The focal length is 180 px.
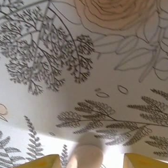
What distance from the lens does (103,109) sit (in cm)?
9.3

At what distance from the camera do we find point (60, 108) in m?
0.099

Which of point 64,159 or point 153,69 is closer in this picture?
point 153,69

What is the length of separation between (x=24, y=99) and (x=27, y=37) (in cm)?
3.4

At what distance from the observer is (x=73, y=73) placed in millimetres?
91

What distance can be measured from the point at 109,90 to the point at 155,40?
0.099ft

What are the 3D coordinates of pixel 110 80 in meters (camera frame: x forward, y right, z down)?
(0.088, 0.013, -0.002)

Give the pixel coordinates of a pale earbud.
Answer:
(84, 160)

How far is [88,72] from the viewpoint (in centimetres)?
8.9

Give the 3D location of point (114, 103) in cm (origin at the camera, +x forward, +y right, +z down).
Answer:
(9.1, 1.5, 1.0)

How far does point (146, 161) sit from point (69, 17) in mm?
72

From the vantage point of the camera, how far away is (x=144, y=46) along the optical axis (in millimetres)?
79

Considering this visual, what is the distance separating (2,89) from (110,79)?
2.42 inches

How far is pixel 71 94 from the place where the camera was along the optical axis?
95mm

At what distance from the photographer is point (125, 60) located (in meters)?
0.083

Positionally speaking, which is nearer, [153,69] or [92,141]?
[153,69]

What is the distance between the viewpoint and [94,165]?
9.9 centimetres
